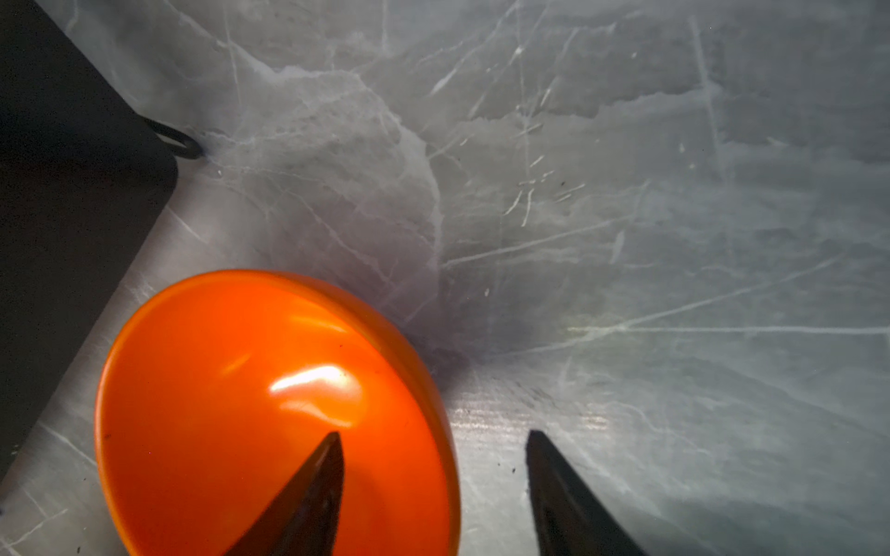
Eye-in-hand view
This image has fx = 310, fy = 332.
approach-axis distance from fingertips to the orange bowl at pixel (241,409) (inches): 0.9
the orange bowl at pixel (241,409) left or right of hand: left
